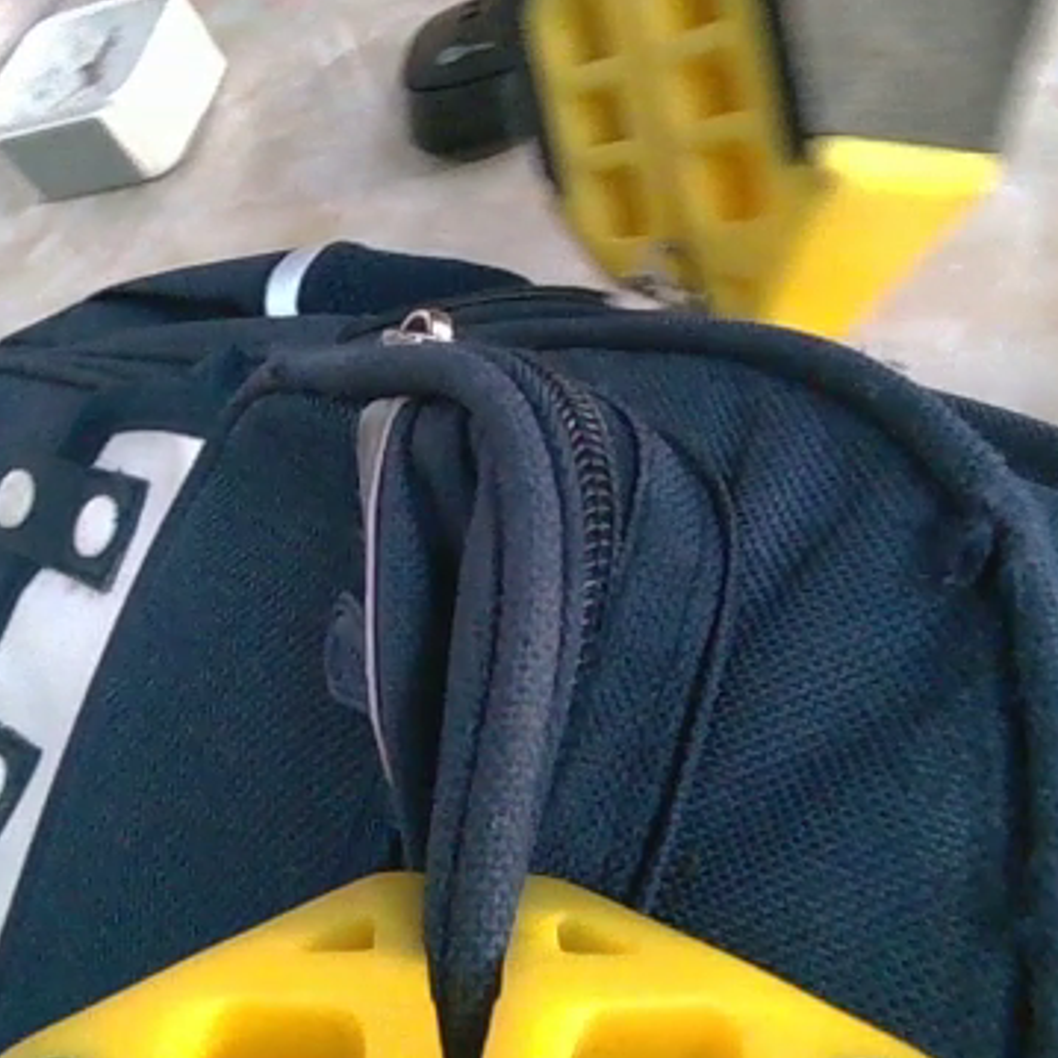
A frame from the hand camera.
Question: Can I get the width of the small white box?
Answer: 10.3 cm

